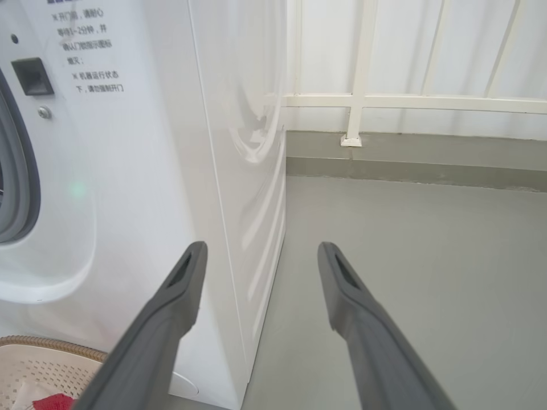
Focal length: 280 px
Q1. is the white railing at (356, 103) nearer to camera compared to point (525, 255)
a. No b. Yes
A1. a

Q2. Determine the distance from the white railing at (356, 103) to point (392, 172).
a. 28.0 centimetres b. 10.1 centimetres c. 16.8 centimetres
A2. a

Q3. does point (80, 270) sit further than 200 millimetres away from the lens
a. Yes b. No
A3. a

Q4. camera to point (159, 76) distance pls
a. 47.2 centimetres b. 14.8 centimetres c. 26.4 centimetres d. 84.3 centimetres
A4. b

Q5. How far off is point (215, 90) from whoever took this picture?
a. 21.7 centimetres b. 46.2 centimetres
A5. a

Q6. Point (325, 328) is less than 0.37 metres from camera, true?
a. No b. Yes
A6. a

